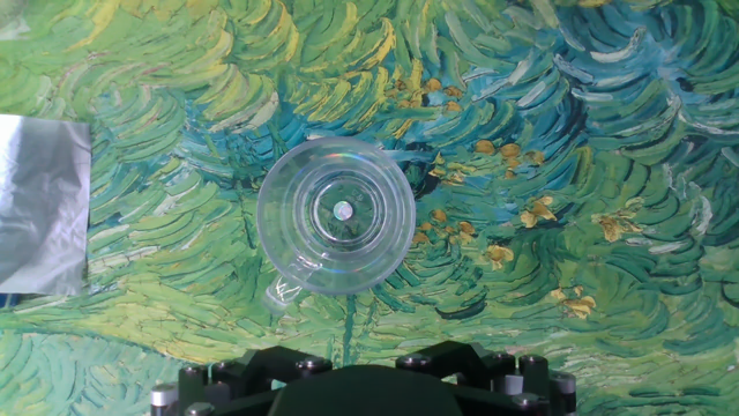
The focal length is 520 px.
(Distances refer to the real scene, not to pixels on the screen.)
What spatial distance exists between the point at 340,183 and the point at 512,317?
0.544ft

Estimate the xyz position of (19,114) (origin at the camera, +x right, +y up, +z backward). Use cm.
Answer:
(-26.5, 6.6, -39.2)

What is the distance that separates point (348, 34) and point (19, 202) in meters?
0.261

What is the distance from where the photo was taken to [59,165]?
1.246 feet

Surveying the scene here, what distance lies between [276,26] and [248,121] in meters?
0.075

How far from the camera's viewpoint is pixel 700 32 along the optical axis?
15.81 inches

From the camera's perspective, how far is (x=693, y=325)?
1.311ft

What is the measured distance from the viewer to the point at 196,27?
0.394 metres

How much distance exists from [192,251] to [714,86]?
41.7 centimetres

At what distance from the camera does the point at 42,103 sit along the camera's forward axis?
15.48 inches

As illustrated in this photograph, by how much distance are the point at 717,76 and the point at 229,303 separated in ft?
1.348

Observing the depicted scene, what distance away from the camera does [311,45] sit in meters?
0.396

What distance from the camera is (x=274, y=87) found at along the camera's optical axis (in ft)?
1.299

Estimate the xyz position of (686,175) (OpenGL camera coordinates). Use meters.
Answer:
(0.239, 0.022, -0.400)

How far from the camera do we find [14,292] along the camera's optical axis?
0.357m

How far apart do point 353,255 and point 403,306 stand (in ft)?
0.182

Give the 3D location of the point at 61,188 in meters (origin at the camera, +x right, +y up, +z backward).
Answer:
(-0.227, 0.011, -0.382)

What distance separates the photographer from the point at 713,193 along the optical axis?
40.0 cm
